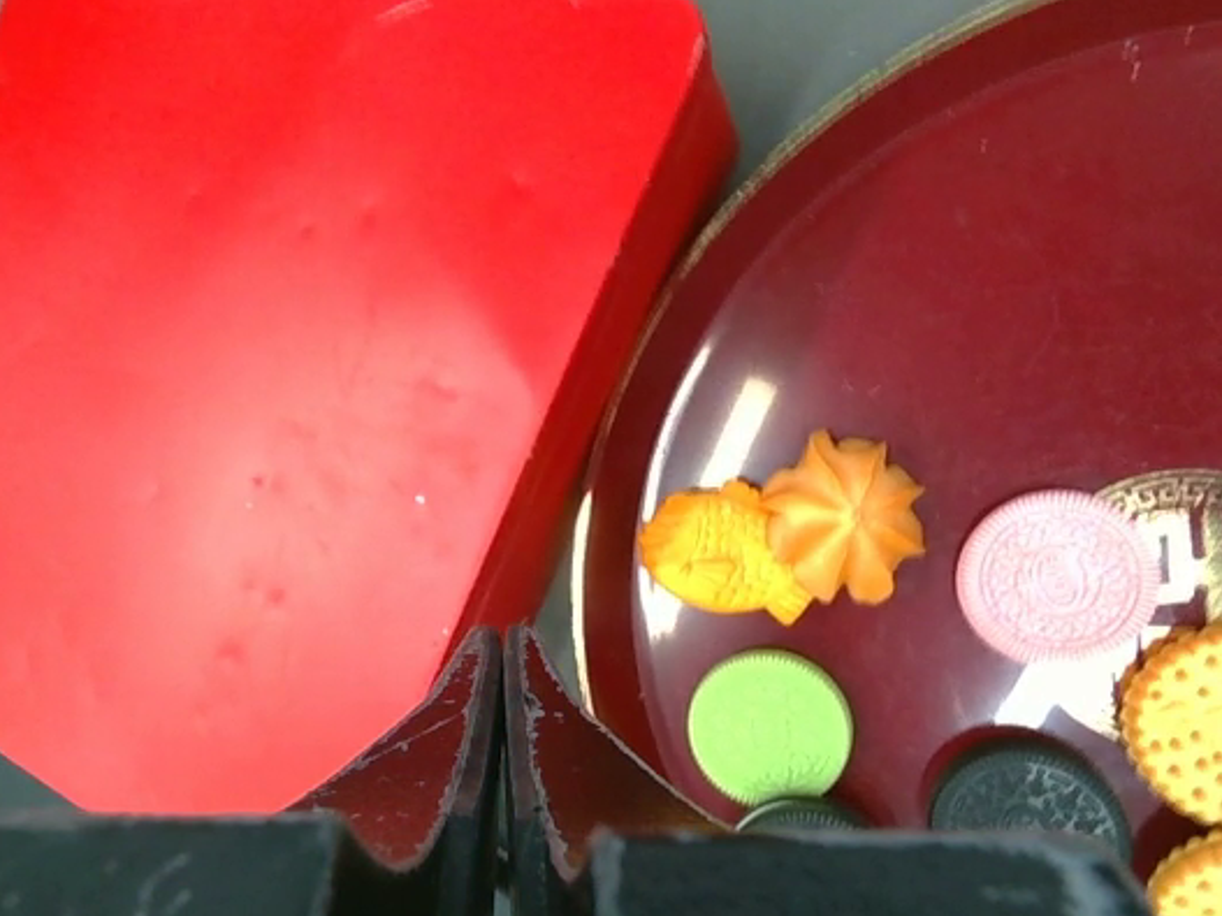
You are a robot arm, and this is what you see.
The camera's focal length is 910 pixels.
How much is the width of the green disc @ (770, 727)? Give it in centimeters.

4.5 centimeters.

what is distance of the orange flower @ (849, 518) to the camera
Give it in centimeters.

23.0 centimeters.

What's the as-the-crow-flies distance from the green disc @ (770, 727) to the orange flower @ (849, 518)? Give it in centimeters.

6.4 centimeters.

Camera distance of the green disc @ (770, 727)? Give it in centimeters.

25.4 centimeters.

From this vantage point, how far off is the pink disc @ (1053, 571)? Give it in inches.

8.9 inches.

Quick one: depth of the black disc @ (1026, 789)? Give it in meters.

0.227 meters.

